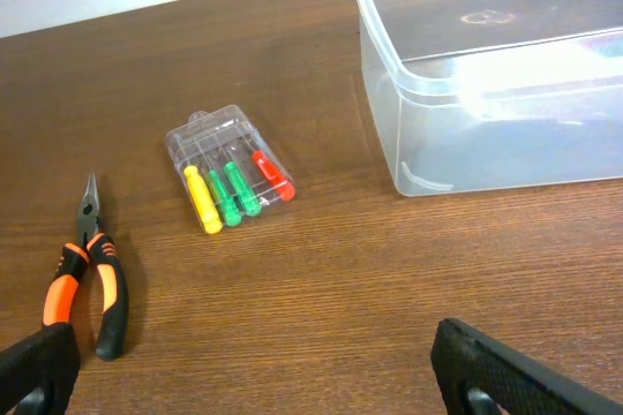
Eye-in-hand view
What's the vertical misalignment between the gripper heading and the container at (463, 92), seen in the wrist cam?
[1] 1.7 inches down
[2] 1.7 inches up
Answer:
2
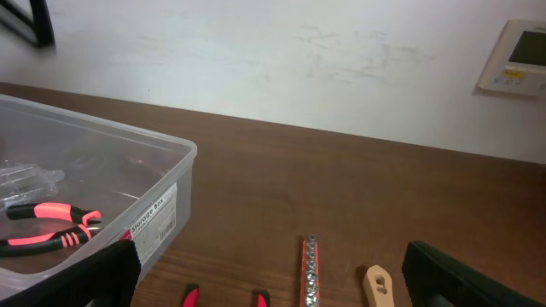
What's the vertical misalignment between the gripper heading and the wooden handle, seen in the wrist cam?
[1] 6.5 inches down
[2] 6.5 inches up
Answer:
1
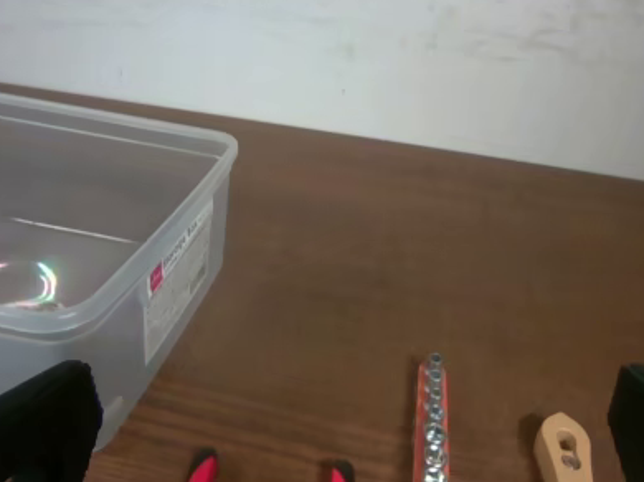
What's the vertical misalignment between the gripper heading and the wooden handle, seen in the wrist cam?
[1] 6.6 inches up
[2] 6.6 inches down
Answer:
2
